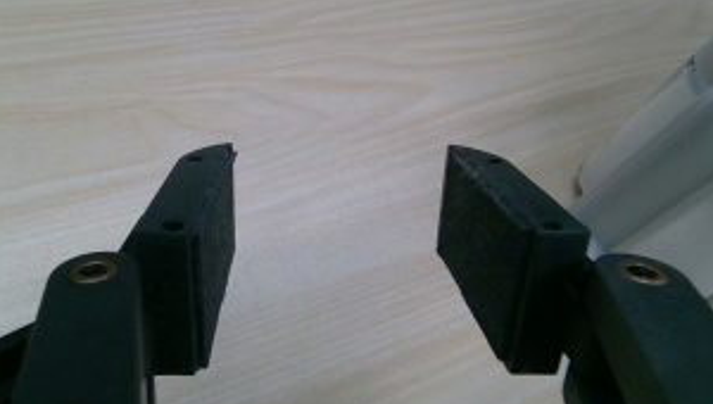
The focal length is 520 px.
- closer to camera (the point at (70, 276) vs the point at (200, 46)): point at (70, 276)
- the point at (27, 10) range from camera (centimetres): 20
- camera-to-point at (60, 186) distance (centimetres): 17
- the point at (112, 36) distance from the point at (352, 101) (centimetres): 11
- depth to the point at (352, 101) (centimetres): 23
